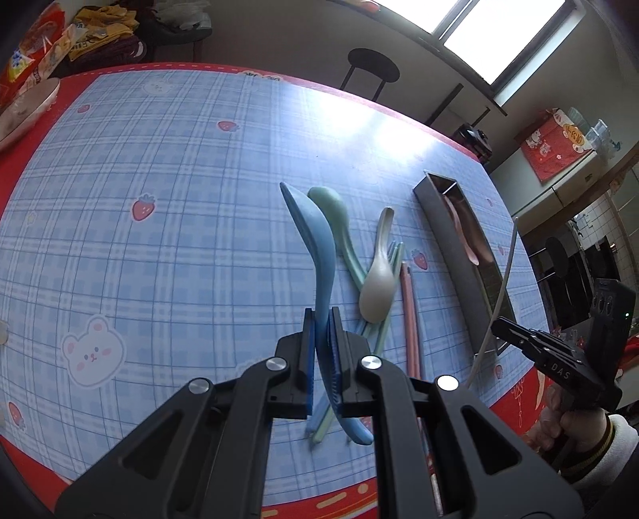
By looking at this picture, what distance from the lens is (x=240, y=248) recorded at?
0.214 meters

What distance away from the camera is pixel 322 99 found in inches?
15.85

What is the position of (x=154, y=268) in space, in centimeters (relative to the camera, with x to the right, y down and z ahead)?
(-13.9, 1.1, 17.4)

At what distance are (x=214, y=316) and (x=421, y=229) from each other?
0.290 m

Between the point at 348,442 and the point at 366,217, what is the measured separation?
0.247m

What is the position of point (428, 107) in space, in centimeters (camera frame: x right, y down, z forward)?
(66.9, -92.5, 122.5)

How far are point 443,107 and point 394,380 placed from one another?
1.686 metres

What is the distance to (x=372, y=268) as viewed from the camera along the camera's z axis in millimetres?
242

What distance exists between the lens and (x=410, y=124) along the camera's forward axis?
0.518m

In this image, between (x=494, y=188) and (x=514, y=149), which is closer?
(x=494, y=188)

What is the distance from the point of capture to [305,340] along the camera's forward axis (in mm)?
90

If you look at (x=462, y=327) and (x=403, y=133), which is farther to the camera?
(x=403, y=133)

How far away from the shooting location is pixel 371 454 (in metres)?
0.170

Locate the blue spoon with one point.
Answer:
[320, 256]

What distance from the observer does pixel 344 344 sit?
0.088 meters

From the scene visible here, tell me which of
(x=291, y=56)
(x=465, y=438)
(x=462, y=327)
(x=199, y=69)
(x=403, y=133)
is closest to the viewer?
(x=465, y=438)

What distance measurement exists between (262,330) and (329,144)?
0.901 feet

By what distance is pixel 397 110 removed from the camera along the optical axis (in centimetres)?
124.9
